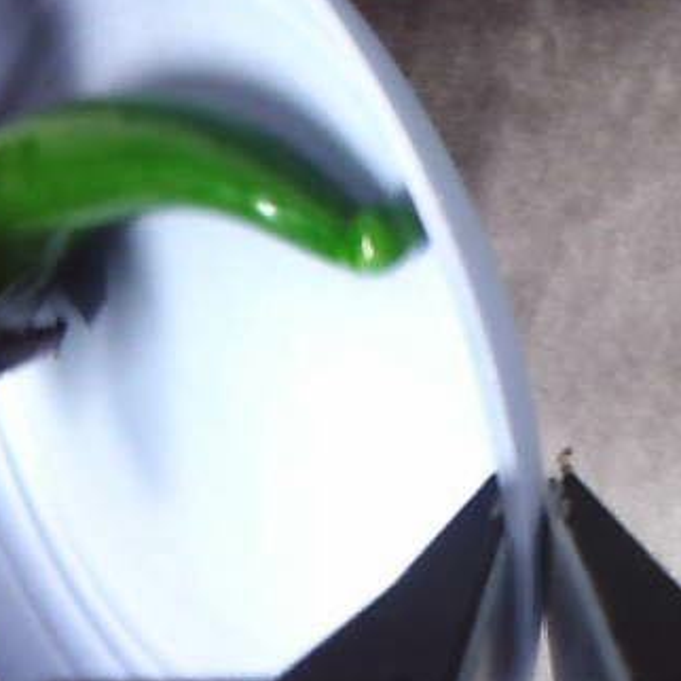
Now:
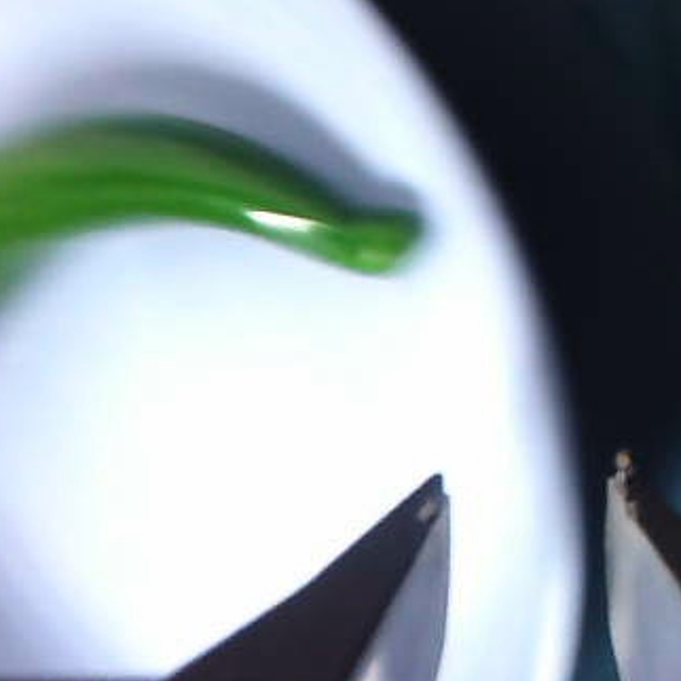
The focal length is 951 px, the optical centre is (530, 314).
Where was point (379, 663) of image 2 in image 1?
on the gripper
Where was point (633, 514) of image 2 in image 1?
on the gripper
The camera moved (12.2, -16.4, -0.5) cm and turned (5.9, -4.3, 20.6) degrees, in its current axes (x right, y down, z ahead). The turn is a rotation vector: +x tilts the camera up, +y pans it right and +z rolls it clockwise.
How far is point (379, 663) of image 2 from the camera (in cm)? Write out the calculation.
Match in image 1: it moves with the camera, so can't triangulate
Depth ≈ 8.8 cm
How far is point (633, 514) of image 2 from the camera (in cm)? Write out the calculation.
Match in image 1: it moves with the camera, so can't triangulate
Depth ≈ 11.4 cm
